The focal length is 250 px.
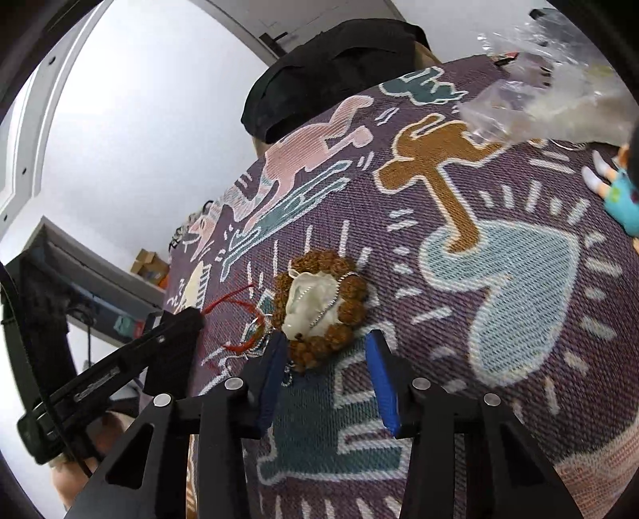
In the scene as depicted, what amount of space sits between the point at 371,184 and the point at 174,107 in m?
1.730

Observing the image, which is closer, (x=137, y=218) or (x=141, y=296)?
(x=137, y=218)

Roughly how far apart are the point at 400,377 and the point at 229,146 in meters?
1.807

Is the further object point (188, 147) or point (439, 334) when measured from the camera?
point (188, 147)

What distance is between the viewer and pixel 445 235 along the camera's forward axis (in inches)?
6.11

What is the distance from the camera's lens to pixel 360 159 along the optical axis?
0.263 metres

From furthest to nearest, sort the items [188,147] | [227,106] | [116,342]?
[116,342] > [188,147] > [227,106]

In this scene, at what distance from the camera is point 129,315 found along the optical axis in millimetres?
2586

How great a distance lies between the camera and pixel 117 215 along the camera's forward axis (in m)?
1.683

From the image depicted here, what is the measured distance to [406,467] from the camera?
0.097m

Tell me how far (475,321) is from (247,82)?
1678mm

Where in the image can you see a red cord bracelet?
(239, 303)

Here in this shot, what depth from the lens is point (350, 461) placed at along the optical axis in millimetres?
117

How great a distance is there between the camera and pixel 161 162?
1.430 m

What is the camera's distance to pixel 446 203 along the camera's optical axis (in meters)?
0.167

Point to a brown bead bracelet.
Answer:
[351, 287]

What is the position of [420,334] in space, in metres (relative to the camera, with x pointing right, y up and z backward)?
(0.058, -0.036, -0.136)

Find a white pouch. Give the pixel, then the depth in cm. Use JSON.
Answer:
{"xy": [309, 301], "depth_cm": 18.5}

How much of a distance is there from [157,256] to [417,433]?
9.145 feet

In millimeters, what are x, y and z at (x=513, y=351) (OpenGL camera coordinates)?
(100, -40, -96)
